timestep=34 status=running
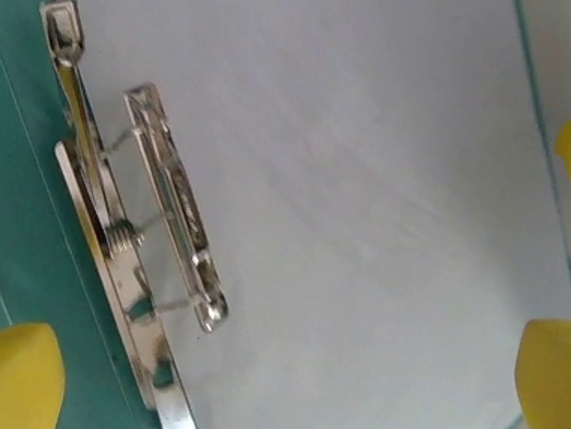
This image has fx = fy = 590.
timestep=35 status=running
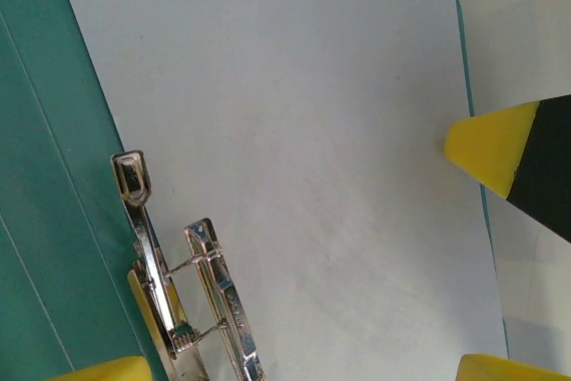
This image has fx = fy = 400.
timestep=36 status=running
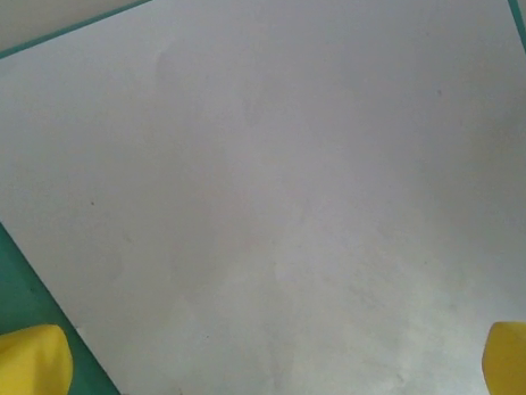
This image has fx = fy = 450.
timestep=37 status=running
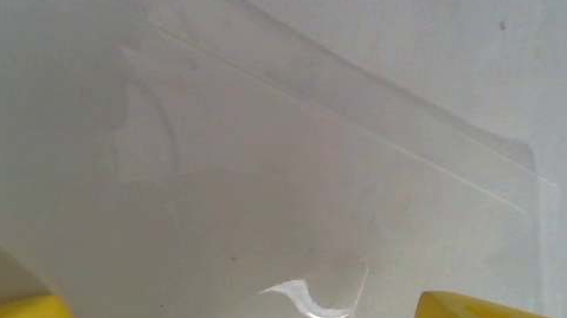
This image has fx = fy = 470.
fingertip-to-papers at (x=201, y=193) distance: 26 mm
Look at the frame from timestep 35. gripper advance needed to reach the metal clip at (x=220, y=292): 35 mm
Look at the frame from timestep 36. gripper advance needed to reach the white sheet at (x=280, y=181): 48 mm
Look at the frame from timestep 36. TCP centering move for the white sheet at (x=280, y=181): 1 mm right / 15 mm up
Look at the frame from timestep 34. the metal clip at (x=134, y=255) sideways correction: 44 mm left
